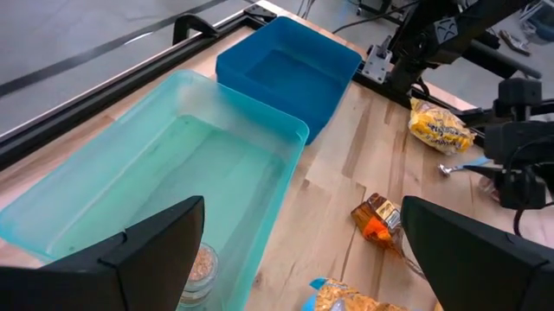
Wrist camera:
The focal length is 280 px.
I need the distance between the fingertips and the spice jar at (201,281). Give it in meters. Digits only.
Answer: 0.149
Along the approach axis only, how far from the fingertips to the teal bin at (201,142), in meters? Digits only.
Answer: 0.265
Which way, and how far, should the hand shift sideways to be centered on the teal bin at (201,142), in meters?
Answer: left by 0.116
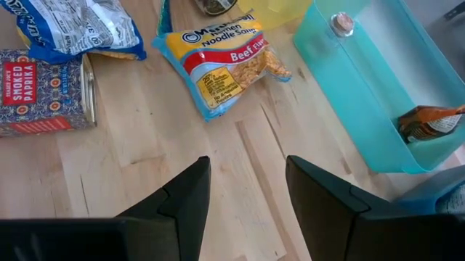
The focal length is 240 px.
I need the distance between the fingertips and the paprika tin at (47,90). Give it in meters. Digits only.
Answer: 0.187
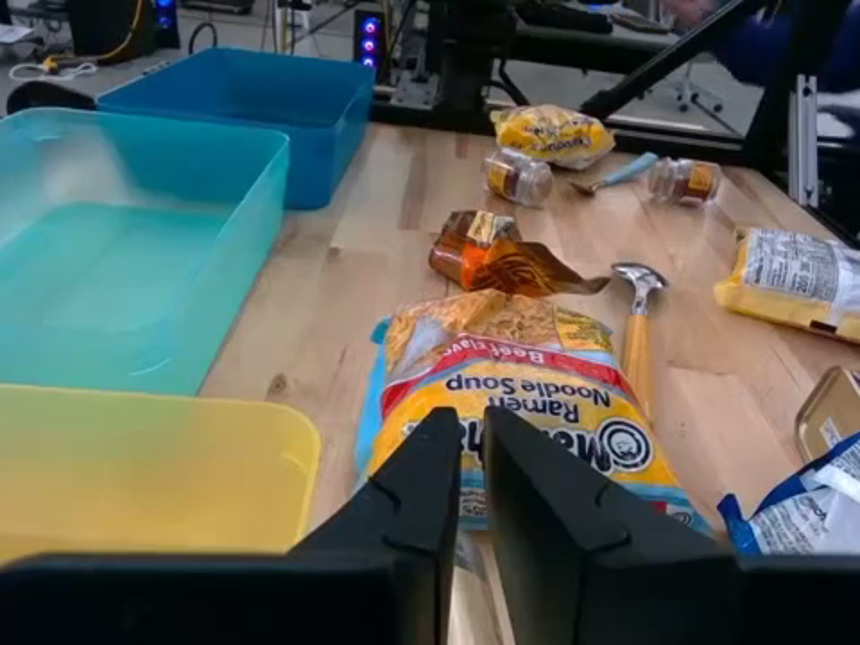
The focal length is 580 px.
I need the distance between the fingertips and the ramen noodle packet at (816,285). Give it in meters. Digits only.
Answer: 0.361
